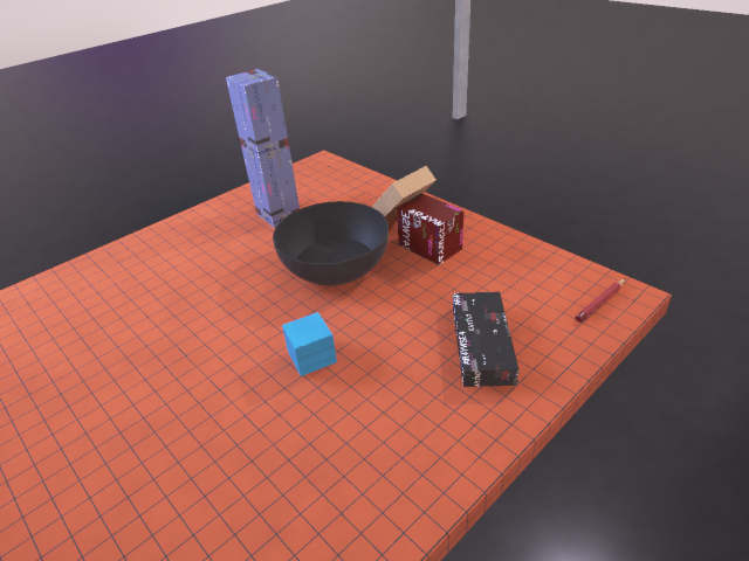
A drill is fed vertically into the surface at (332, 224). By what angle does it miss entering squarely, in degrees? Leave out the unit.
60
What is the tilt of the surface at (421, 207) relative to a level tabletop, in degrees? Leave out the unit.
0
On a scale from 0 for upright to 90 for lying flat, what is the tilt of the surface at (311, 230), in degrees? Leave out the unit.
32
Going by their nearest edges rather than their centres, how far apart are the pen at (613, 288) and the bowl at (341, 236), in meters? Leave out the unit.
0.219
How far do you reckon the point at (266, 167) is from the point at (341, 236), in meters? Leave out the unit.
0.131
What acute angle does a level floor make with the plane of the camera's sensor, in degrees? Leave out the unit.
52
